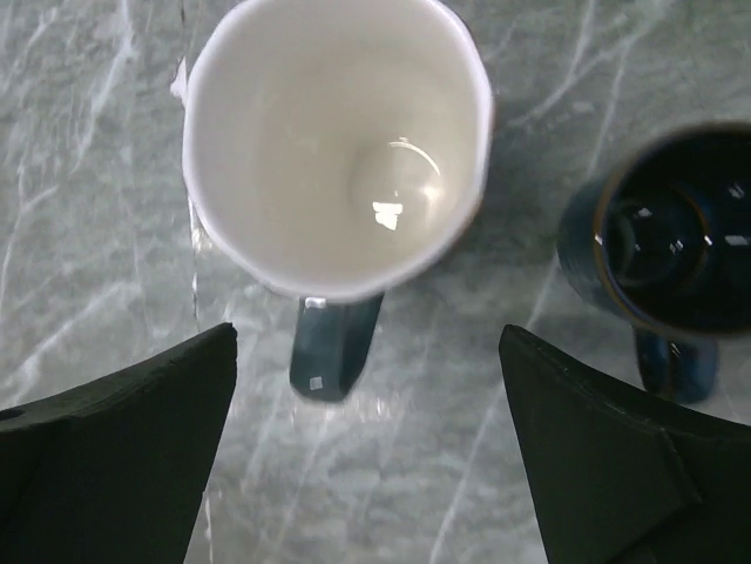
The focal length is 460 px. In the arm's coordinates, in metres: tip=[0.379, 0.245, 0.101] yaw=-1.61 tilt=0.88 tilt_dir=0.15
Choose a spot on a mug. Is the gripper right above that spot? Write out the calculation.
Mug: pixel (655, 235)
Going straight down, the gripper lands at: (367, 336)
Offset right in the picture ≈ 0.107 m
Offset up in the picture ≈ 0.036 m
Picture right, in the arm's axes = (cos(yaw), sin(yaw)) = (cos(-1.61), sin(-1.61)) = (-0.039, -0.999)
Picture up, in the arm's axes = (-sin(yaw), cos(yaw)) = (0.999, -0.039)
Move = offset right × picture right + offset up × picture up = 0.107 × (-0.039, -0.999) + 0.036 × (0.999, -0.039) = (0.032, -0.108) m
New position = tip + move = (0.379, 0.245) + (0.032, -0.108) = (0.411, 0.137) m
Length of the move = √(0.032² + (-0.108)²) = 0.113 m
Lined up (within 0.02 m)? 0.113 ≥ 0.02, so no
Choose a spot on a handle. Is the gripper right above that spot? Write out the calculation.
Handle: pixel (678, 370)
Going straight down, the gripper lands at: (367, 336)
Offset right in the picture ≈ 0.096 m
Offset up in the picture ≈ -0.010 m
Picture right, in the arm's axes = (cos(yaw), sin(yaw)) = (cos(-1.61), sin(-1.61)) = (-0.039, -0.999)
Picture up, in the arm's axes = (-sin(yaw), cos(yaw)) = (0.999, -0.039)
Move = offset right × picture right + offset up × picture up = 0.096 × (-0.039, -0.999) + (-0.010) × (0.999, -0.039) = (-0.014, -0.096) m
New position = tip + move = (0.379, 0.245) + (-0.014, -0.096) = (0.365, 0.149) m
Length of the move = √((-0.014)² + (-0.096)²) = 0.097 m
Lined up (within 0.02 m)? 0.097 ≥ 0.02, so no
